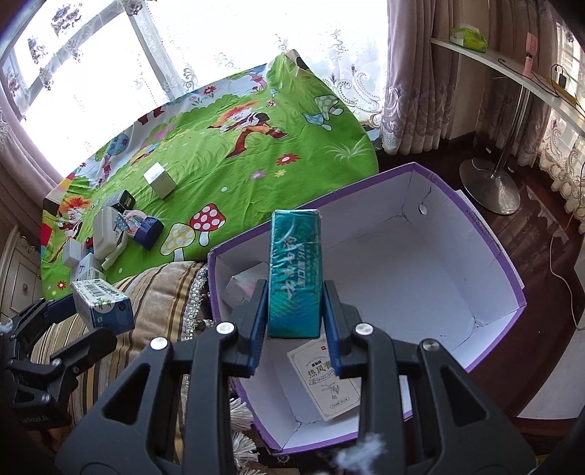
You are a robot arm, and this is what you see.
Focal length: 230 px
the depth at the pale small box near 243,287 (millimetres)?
roughly 235 mm
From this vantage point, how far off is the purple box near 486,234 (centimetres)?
roughly 19.0 cm
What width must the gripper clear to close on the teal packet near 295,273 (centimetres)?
roughly 2.6 cm
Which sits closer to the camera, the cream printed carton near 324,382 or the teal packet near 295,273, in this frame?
the teal packet
